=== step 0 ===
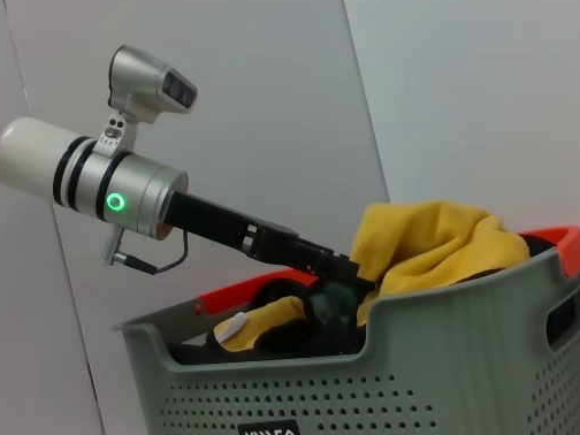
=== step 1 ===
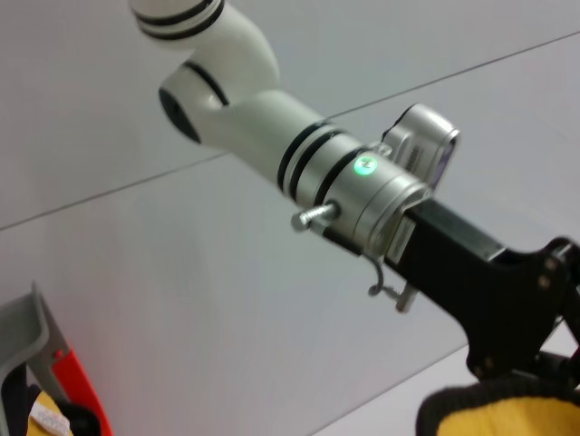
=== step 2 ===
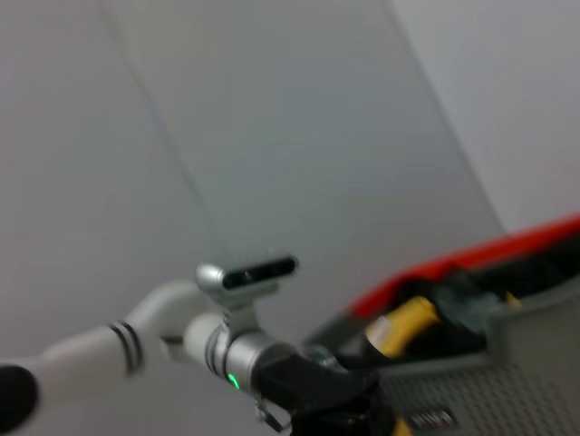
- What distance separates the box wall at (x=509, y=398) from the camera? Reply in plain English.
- It's 0.455 metres away.
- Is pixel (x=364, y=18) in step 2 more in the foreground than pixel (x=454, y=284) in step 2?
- No.
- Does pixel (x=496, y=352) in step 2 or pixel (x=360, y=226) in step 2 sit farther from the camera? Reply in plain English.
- Pixel (x=360, y=226) in step 2 is farther.
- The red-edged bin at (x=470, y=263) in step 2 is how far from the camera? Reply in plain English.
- Depth: 0.717 metres.
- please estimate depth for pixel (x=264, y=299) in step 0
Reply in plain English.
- The camera is 0.747 metres from pixel (x=264, y=299) in step 0.
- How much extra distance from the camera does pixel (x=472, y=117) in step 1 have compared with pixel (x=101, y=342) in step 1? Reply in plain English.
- by 0.154 metres
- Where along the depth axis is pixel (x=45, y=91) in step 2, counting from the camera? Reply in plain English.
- 0.748 metres.
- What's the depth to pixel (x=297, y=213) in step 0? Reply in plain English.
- I'd estimate 0.821 metres.
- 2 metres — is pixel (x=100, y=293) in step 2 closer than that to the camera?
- Yes.
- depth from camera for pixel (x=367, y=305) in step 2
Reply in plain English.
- Somewhere near 0.748 metres.
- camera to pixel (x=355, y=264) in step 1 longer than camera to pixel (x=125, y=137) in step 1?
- Yes.
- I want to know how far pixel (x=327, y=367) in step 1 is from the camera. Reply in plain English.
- Close to 0.702 metres.
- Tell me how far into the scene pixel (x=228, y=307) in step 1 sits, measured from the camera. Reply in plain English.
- Roughly 0.623 metres from the viewpoint.
